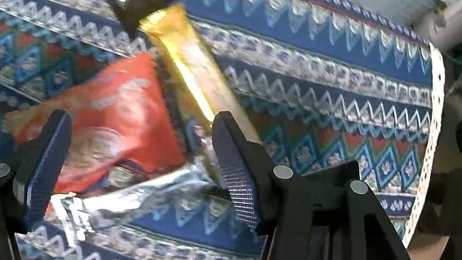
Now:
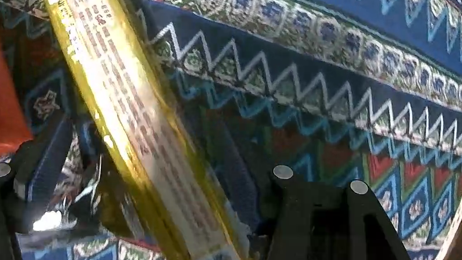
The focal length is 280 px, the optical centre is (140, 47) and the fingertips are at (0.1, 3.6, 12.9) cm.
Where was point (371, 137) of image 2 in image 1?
[346, 122]
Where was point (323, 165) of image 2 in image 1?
[318, 139]
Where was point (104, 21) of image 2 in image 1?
[208, 72]
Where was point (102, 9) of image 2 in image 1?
[207, 65]
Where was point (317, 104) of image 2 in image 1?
[311, 105]
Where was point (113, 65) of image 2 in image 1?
[214, 92]
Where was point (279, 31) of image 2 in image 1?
[288, 67]
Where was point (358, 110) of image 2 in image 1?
[336, 107]
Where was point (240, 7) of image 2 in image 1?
[266, 56]
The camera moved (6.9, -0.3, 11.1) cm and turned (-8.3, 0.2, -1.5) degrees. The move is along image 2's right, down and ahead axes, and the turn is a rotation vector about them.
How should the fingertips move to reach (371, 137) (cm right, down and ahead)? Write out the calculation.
Same point in image 1: (346, 122)
Lens distortion: too large to triangulate
Depth ~ 11.5 cm
Right of the camera ~ 13.5 cm
Down from the camera ~ 5.3 cm
Offset = (right, down, depth) - fingertips = (13.5, 5.3, 11.5) - (0.1, 3.6, 12.9) = (13.4, 1.7, -1.4) cm
Between the fingers? no
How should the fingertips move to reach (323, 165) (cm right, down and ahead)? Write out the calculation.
Same point in image 1: (318, 139)
Lens distortion: too large to triangulate
Depth ~ 11.9 cm
Right of the camera ~ 10.1 cm
Down from the camera ~ 6.5 cm
Offset = (right, down, depth) - fingertips = (10.1, 6.5, 11.9) - (0.1, 3.6, 12.9) = (10.0, 2.9, -1.0) cm
Between the fingers? no
